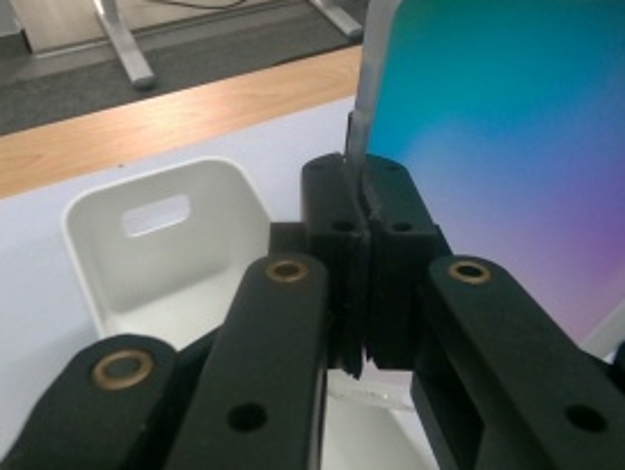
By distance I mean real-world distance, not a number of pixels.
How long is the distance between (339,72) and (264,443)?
53.7 cm

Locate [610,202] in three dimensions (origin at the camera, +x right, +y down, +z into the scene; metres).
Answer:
(0.081, -0.009, 0.135)

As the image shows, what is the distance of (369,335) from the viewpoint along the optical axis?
92 mm

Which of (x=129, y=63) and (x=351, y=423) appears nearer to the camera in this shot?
(x=351, y=423)

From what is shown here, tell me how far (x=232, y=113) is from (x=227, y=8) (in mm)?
1621

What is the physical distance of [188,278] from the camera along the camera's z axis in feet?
1.084

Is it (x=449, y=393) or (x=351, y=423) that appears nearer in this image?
(x=449, y=393)

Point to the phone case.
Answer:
[541,159]

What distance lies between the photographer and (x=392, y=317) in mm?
88

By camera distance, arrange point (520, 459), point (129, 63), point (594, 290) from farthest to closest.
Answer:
1. point (129, 63)
2. point (594, 290)
3. point (520, 459)

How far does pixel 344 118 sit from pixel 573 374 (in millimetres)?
425

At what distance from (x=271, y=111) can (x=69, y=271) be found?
0.248m

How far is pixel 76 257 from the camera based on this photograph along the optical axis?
0.756 feet

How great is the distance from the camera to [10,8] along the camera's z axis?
141.6 centimetres

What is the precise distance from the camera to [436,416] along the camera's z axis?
0.076 m

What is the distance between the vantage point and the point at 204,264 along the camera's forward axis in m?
0.332

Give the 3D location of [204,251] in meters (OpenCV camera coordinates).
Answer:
(-0.070, 0.011, 0.323)

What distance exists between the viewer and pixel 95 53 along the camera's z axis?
5.275 ft
